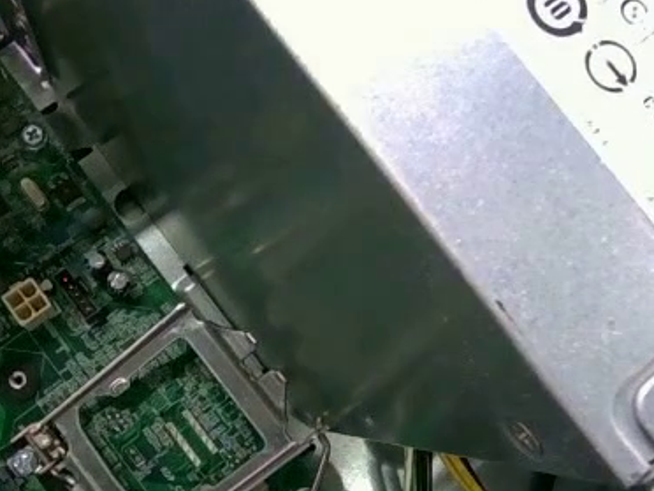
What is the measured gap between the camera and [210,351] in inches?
7.42

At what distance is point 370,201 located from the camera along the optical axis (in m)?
0.07

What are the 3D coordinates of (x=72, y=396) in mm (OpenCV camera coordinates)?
(-67, 40, 176)

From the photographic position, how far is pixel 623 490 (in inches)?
9.07

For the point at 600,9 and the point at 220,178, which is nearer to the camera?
the point at 600,9

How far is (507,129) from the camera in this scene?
7.1 cm

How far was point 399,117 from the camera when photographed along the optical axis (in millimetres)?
69

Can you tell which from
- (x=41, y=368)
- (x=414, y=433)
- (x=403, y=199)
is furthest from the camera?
(x=41, y=368)

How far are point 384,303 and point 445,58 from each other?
3.2cm

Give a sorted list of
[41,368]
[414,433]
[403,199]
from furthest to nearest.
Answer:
[41,368]
[414,433]
[403,199]

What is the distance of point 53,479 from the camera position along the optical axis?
0.589 feet

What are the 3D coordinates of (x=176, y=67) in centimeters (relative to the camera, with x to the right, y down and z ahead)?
(-2.2, -2.6, 10.1)

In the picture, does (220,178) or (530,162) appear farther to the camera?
(220,178)

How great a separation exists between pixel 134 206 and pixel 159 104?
9.4cm

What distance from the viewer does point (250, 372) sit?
0.19 metres

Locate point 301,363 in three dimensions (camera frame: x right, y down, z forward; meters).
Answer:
(-0.006, 0.027, 0.160)

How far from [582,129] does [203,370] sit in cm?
14.7

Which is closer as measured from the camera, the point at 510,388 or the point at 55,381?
the point at 510,388

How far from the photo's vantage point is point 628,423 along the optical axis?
0.07 meters

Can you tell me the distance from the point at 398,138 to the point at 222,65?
28mm

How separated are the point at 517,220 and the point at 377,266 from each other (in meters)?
0.02

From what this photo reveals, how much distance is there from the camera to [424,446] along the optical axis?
0.12 meters

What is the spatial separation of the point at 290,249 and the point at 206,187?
2.9 cm
